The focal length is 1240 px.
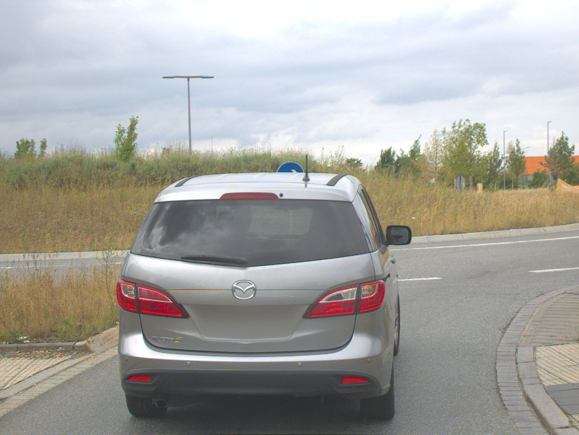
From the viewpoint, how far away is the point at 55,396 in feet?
30.1

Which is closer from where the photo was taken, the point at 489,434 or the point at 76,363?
the point at 489,434

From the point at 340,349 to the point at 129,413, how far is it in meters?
1.29

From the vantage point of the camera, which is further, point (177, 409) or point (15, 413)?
point (15, 413)

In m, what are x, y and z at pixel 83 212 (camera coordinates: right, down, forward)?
(-4.46, -0.11, 26.76)

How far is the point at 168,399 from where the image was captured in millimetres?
7127

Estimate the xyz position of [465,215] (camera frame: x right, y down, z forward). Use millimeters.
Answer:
(3805, -45, 26746)

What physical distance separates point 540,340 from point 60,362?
4.52 meters

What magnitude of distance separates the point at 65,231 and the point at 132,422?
60.0ft

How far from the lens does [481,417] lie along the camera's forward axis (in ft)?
24.9

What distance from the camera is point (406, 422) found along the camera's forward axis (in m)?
7.66

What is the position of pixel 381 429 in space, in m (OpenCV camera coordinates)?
(0.53, 1.21, 7.12)

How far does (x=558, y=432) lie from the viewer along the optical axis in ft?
25.1

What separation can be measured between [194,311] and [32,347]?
167 inches

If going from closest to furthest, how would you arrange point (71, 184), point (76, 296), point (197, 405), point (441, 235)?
point (197, 405), point (76, 296), point (441, 235), point (71, 184)

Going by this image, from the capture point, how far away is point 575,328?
492 inches

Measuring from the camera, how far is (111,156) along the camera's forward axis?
30864 mm

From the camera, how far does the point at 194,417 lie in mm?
7373

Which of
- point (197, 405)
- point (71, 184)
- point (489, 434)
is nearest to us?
point (197, 405)

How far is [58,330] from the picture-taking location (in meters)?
11.5

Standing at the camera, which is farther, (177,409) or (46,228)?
(46,228)

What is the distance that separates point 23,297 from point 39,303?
4.38ft

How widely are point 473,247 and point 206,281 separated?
653 inches
